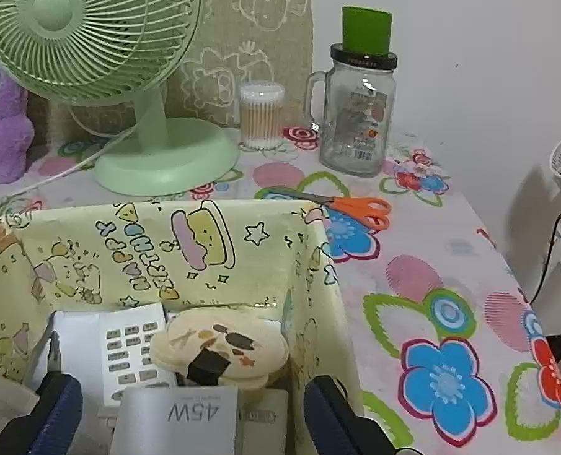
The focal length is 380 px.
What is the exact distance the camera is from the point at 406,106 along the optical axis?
0.551 metres

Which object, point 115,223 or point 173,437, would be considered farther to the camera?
point 115,223

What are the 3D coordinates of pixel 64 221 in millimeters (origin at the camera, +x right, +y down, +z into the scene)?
(-124, -6, 198)

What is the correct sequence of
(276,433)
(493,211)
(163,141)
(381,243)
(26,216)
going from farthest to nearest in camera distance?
(493,211) > (163,141) > (381,243) > (26,216) > (276,433)

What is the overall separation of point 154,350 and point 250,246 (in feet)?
0.264

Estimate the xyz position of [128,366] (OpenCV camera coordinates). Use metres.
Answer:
(-0.086, 0.080, 0.196)

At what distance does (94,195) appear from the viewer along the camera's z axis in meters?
0.388

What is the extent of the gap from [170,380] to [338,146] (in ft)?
1.031

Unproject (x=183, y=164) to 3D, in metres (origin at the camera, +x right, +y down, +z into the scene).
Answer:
(-0.103, -0.069, 0.403)

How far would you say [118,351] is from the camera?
20.4 cm

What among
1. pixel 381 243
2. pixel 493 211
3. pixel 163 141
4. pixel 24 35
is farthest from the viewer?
pixel 493 211

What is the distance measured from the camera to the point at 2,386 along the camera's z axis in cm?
11.5

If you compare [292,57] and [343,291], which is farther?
[292,57]

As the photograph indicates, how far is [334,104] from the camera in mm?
400

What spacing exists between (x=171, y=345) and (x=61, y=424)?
117 mm

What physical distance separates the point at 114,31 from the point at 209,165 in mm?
192

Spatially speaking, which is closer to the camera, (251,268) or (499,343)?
(251,268)

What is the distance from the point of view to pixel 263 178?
420 millimetres

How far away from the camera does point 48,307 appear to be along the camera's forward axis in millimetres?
231

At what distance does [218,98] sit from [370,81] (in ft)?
0.757

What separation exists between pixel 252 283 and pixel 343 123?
24.0 cm

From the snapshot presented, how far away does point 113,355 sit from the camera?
20.0 centimetres

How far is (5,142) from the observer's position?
1.284ft
